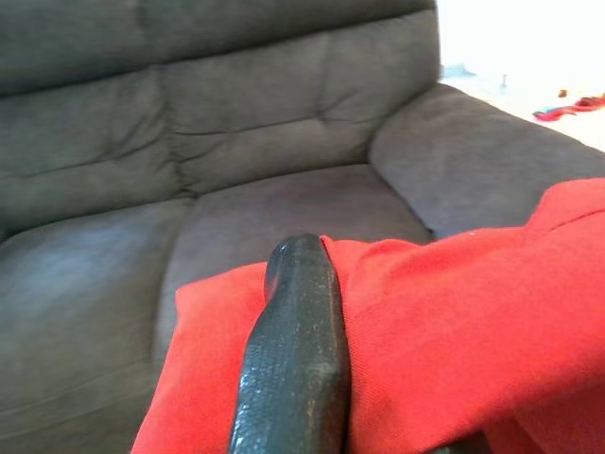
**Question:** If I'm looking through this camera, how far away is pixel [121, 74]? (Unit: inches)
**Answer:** 36.6 in.

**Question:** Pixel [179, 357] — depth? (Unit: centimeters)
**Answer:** 8.1 cm.

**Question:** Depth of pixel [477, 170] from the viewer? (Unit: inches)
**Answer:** 24.2 in.

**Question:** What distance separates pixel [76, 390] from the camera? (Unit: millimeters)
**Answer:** 572 mm.

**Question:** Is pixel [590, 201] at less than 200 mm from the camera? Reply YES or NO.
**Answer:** YES.

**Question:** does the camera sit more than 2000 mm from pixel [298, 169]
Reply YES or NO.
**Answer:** NO.

